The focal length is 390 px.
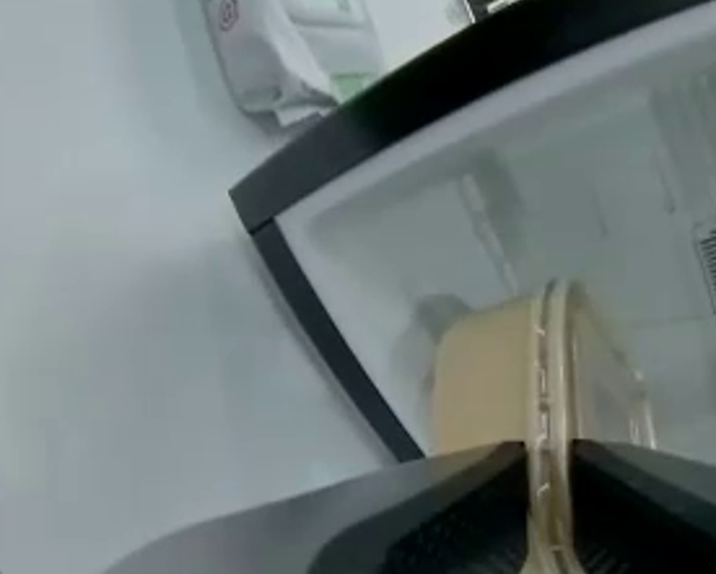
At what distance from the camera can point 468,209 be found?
275mm

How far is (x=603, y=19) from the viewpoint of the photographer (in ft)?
0.234

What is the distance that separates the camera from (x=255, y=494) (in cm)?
18.3

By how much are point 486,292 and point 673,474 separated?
0.213 meters

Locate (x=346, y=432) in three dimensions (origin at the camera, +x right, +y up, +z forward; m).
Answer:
(-0.009, -0.079, 0.223)

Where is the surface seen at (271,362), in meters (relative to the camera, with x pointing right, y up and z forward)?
(-0.044, -0.037, 0.210)

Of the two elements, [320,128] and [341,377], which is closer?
[320,128]

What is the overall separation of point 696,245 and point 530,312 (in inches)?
9.50

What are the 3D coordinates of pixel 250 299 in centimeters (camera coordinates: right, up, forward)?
(-5.4, -0.7, 21.1)

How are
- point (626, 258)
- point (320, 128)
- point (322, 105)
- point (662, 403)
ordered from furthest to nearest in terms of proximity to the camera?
point (662, 403)
point (626, 258)
point (322, 105)
point (320, 128)

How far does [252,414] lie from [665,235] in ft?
1.004

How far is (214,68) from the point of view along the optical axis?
220mm

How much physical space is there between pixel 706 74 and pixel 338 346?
11.74 inches

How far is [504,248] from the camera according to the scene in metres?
0.312

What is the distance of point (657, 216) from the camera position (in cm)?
23.8

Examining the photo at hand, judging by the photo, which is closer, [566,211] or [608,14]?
[608,14]

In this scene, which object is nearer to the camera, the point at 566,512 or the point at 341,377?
the point at 566,512

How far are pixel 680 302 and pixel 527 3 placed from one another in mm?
301

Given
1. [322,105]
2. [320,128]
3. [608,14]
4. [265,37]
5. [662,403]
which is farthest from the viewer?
[662,403]

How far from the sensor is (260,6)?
18.9 cm

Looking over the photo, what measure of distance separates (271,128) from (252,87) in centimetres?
3.2

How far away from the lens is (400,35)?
1.269ft

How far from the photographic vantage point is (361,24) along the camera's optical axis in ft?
0.784
